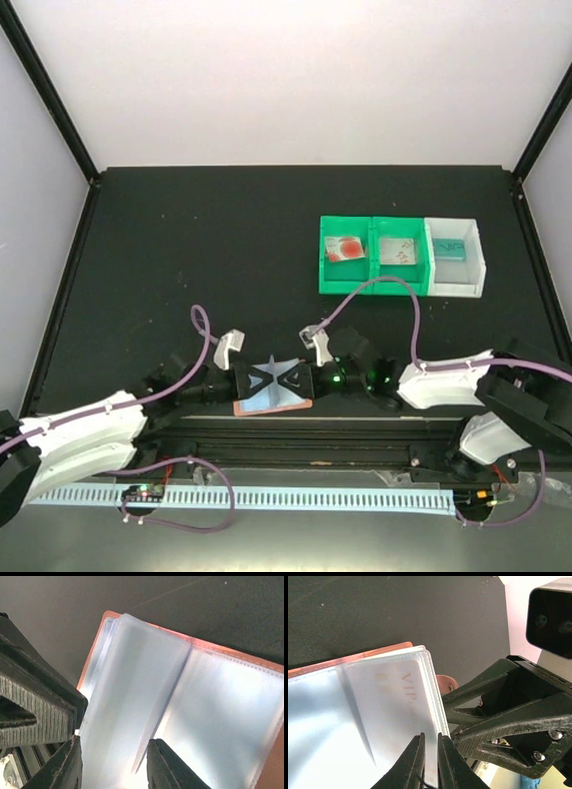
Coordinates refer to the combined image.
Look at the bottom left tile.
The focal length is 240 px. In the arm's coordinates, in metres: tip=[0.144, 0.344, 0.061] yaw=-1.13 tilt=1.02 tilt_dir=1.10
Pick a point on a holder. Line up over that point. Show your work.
Holder: pixel (232, 717)
Where the gripper would land: (183, 748)
Offset right in the picture ≈ 0.029 m
Offset up in the picture ≈ 0.015 m
Picture right, in the arm's axes = (cos(yaw), sin(yaw)) = (cos(-1.13), sin(-1.13)) = (0.427, -0.904)
Picture up, in the arm's axes = (-sin(yaw), cos(yaw)) = (0.904, 0.427)
Move = offset right × picture right + offset up × picture up = 0.029 × (0.427, -0.904) + 0.015 × (0.904, 0.427) = (0.026, -0.020) m
New position = tip + move = (0.144, 0.344) + (0.026, -0.020) = (0.170, 0.324) m
Distance to move = √(0.026² + (-0.020)²) = 0.033 m
Lined up to begin with (within 0.02 m)? 0.033 ≥ 0.02, so no
